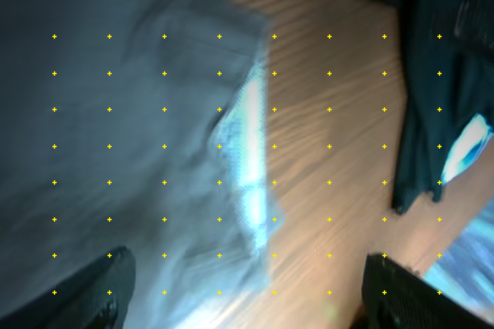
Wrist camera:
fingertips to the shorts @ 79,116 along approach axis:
13 centimetres.
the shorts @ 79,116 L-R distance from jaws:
Left 11 centimetres.
